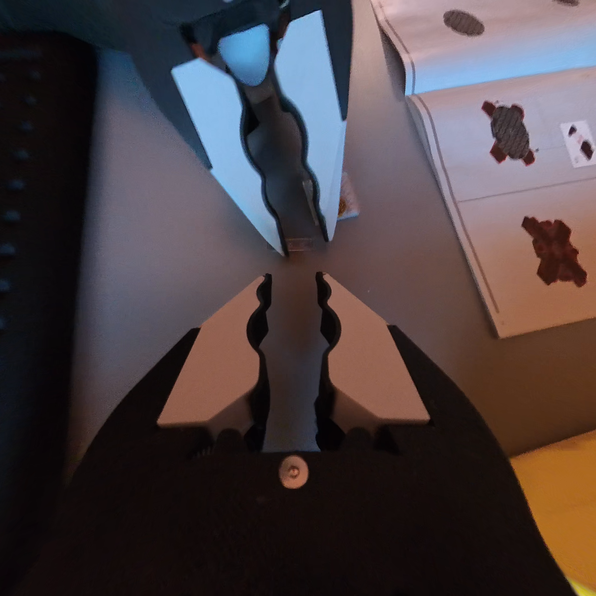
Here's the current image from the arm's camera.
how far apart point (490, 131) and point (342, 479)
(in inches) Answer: About 10 inches.
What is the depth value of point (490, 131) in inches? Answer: About 8 inches.
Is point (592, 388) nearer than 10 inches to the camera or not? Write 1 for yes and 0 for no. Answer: 1
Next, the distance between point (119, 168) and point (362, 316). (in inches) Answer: About 8 inches.
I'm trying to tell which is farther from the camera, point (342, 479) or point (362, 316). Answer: Point (362, 316).
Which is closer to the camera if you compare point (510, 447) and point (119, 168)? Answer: Point (510, 447).
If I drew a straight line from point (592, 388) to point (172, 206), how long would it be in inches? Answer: About 12 inches.
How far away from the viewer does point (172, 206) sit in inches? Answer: About 7 inches.
